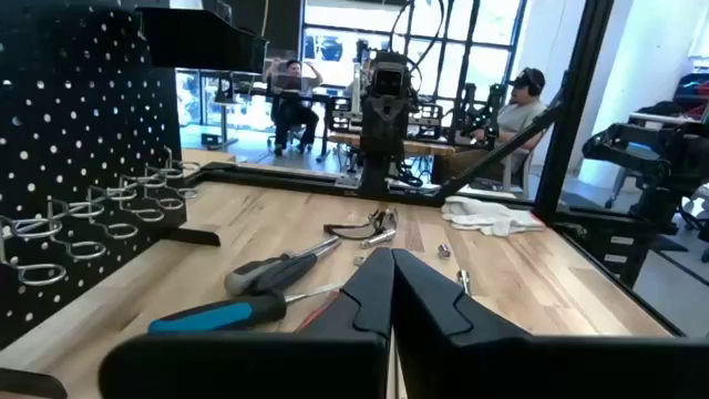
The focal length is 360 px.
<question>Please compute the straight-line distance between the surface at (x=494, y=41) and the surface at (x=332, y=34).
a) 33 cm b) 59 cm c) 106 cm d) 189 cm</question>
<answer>d</answer>
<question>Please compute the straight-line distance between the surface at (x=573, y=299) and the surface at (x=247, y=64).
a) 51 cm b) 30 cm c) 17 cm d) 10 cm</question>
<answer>a</answer>
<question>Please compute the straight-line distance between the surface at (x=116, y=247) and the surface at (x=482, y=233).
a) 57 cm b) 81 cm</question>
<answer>a</answer>
